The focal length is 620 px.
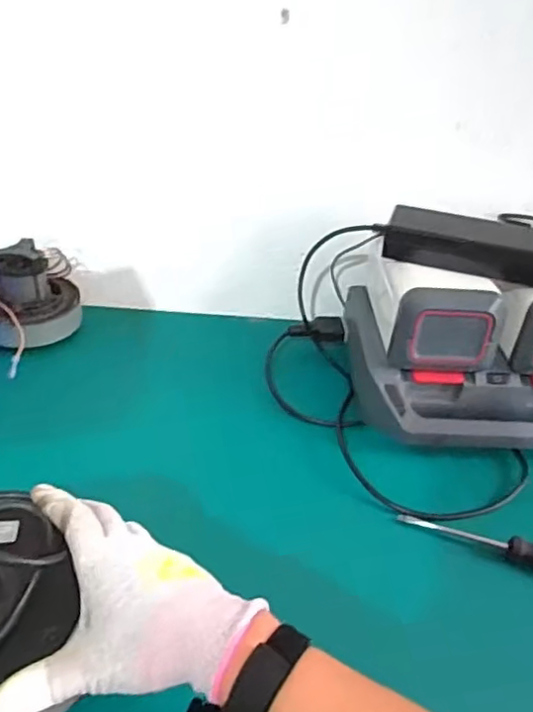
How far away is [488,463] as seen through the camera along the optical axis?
672 mm

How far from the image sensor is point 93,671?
349 millimetres

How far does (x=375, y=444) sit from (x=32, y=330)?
42.0 cm

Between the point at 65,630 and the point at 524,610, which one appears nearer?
the point at 65,630

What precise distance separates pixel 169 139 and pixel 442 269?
469 millimetres

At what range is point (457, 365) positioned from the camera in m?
0.659

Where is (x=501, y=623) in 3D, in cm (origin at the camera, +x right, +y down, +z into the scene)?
(36.1, 40.9, 93.3)

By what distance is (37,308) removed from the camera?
761 millimetres

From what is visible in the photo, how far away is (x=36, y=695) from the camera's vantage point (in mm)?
343

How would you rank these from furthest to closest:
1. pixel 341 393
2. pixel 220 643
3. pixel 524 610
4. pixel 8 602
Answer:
pixel 524 610, pixel 341 393, pixel 8 602, pixel 220 643

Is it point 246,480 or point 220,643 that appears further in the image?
point 246,480

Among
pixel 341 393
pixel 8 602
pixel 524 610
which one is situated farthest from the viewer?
pixel 524 610

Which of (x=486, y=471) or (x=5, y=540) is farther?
(x=486, y=471)

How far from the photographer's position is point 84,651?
35.3 centimetres

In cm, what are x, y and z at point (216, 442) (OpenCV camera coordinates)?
(-5.3, 9.1, 65.4)

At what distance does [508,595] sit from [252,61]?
2.857 feet

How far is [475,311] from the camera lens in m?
0.637

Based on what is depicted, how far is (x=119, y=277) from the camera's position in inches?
33.82

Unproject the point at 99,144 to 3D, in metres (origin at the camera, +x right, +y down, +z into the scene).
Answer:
(-0.231, -0.292, 0.879)

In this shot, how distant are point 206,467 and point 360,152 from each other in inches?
23.90

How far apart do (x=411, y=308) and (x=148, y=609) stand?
0.400m

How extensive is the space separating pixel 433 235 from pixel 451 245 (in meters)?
0.022

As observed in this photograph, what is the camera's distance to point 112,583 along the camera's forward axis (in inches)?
14.72
